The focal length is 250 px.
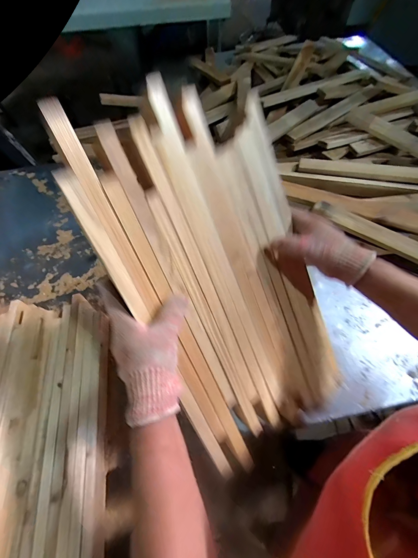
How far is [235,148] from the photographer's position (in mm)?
344

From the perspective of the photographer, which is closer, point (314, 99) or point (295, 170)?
point (295, 170)

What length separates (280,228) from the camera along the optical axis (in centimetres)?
39.1

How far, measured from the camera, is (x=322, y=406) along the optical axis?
50.5 centimetres

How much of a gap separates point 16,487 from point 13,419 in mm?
118

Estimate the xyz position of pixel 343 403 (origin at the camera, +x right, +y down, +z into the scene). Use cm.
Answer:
(28.6, 26.4, 53.1)

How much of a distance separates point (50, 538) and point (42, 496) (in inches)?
2.42

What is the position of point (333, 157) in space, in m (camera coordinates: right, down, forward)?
(0.438, -0.427, 0.878)

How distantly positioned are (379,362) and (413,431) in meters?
0.43

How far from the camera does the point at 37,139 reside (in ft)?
7.26

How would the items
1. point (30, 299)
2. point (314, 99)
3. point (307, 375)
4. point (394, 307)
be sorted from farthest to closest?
point (314, 99) > point (30, 299) > point (307, 375) > point (394, 307)

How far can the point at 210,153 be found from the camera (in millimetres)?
329

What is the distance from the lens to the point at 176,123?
0.978 ft

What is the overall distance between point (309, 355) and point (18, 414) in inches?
23.22

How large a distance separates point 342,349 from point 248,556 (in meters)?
1.04

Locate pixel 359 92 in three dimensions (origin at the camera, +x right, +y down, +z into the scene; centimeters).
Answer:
(59.0, -72.8, 97.8)

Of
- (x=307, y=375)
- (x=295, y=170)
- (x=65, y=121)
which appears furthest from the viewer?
(x=295, y=170)

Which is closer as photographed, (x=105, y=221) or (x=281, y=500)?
(x=105, y=221)

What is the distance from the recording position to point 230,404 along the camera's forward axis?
1.322ft

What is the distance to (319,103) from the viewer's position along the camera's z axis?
39.85 inches

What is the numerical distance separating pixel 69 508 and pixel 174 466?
33.7 cm

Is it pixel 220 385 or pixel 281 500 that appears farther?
pixel 281 500

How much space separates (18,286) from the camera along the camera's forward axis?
0.72 metres
